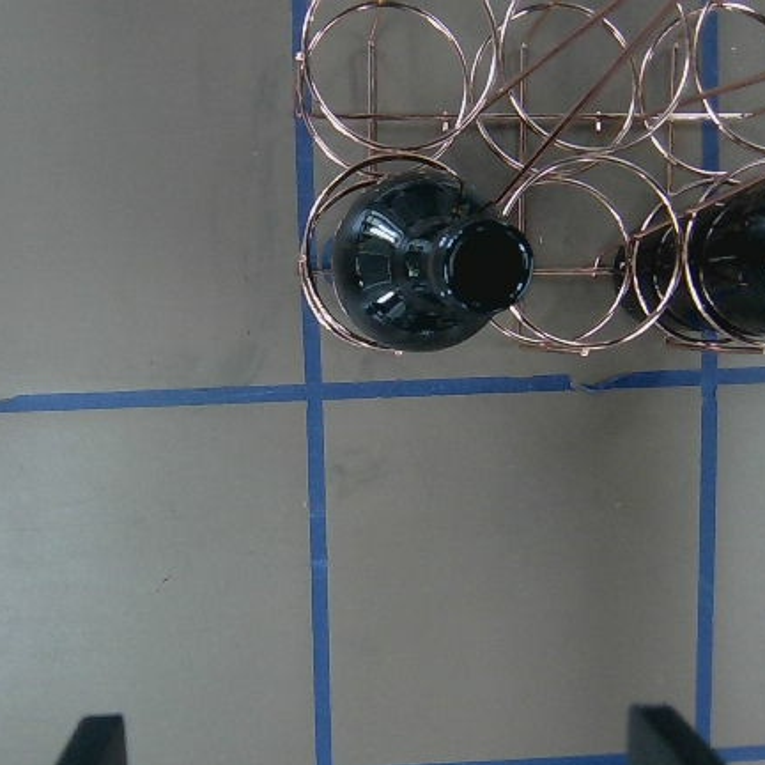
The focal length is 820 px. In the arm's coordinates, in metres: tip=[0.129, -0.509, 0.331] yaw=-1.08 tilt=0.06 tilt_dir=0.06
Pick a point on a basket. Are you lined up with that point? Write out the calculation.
Basket: at (574, 105)
Going straight down, the gripper lands at: (319, 500)
Gap right in the image ≈ 0.152 m
Gap up in the image ≈ 0.229 m
Image right, in the arm's axes = (cos(yaw), sin(yaw)) = (cos(-1.08), sin(-1.08)) = (0.471, -0.882)
Image up, in the arm's axes = (-sin(yaw), cos(yaw)) = (0.882, 0.471)
Move = gap right * image right + gap up * image up = 0.152 * (0.471, -0.882) + 0.229 * (0.882, 0.471) = (0.274, -0.026) m
Goal = tip + move = (0.129, -0.509) + (0.274, -0.026) = (0.403, -0.535) m
Length of the move = sqrt(0.274^2 + (-0.026)^2) = 0.275 m
Lined up (within 0.02 m)? 0.275 >= 0.02, so no
